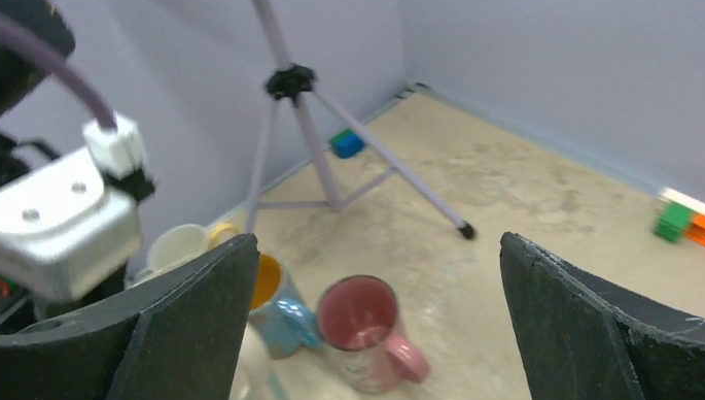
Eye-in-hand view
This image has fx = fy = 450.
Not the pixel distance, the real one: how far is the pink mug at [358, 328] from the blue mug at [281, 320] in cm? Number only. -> 9.5
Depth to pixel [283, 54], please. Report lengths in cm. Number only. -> 52.5
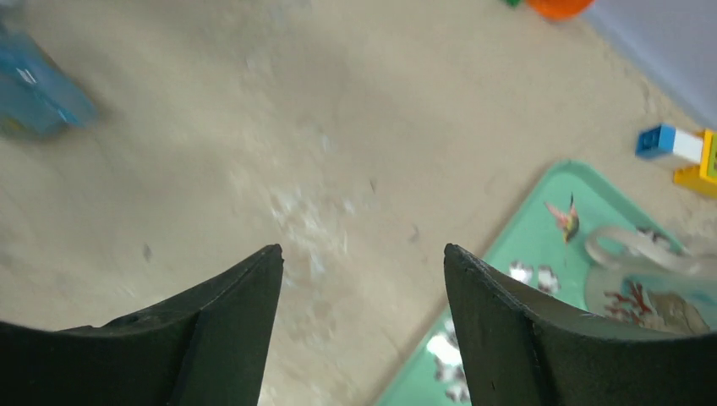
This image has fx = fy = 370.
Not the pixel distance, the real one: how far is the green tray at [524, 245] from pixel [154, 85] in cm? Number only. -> 43.6
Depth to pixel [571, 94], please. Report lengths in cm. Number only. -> 45.3
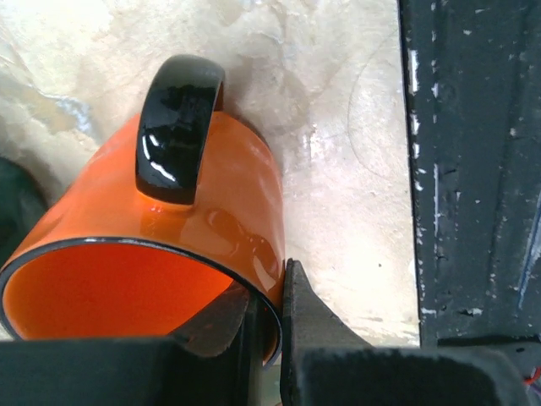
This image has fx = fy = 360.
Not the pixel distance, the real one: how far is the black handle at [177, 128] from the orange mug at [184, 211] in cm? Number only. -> 2.4
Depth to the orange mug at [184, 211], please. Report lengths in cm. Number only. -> 10.5
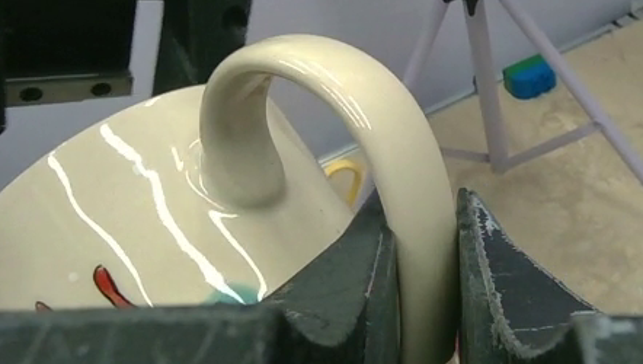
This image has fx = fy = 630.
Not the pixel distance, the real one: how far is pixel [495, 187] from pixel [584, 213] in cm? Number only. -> 10.1
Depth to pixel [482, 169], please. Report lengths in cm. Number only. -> 69.6
